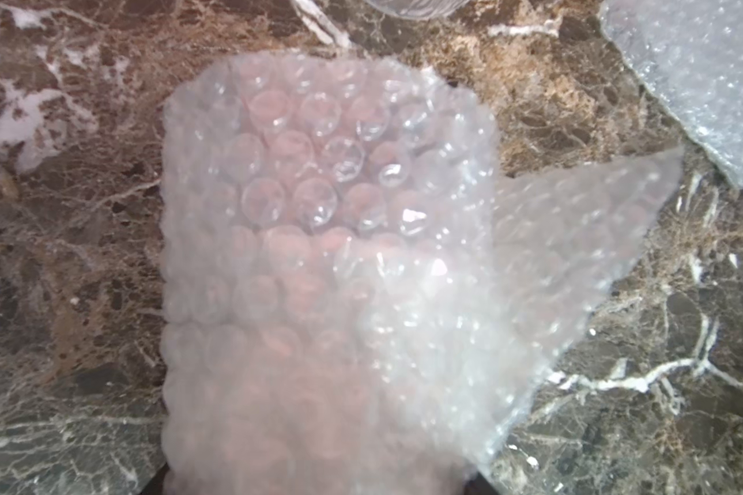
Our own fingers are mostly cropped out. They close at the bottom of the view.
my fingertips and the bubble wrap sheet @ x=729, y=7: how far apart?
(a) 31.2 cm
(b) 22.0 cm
a
